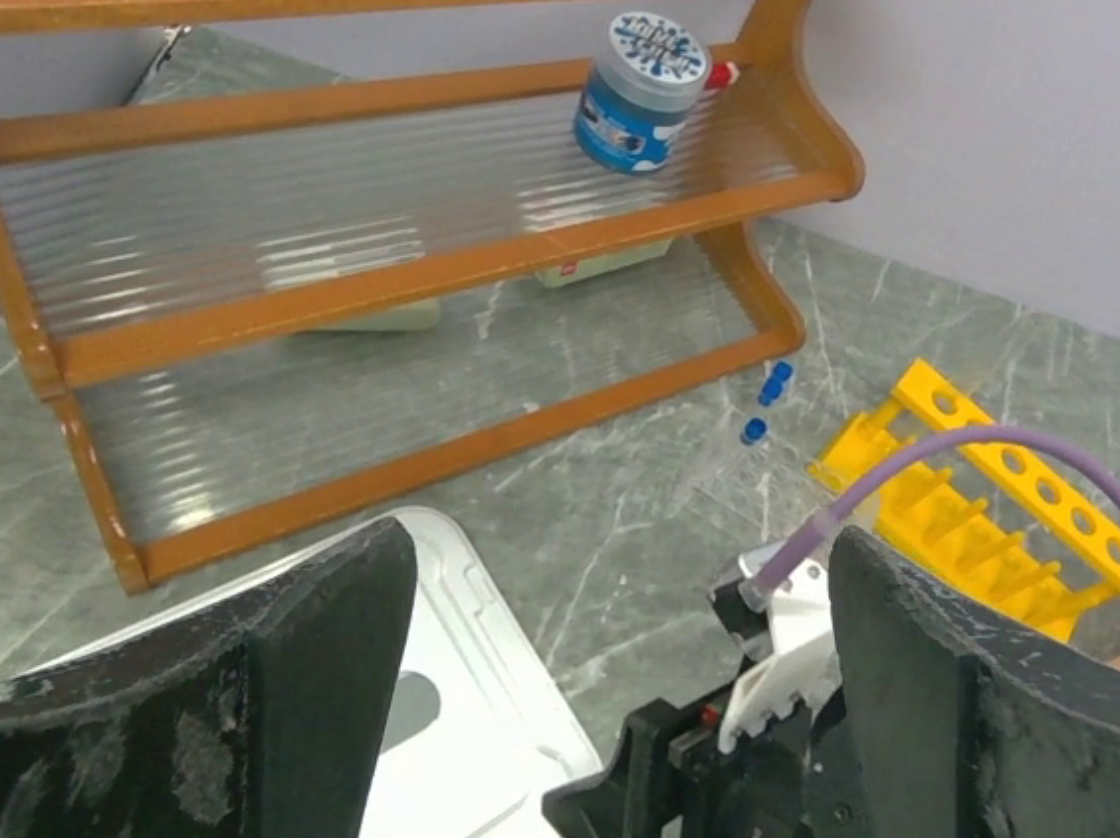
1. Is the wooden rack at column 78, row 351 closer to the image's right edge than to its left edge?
no
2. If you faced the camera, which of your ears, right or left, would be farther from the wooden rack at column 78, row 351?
left
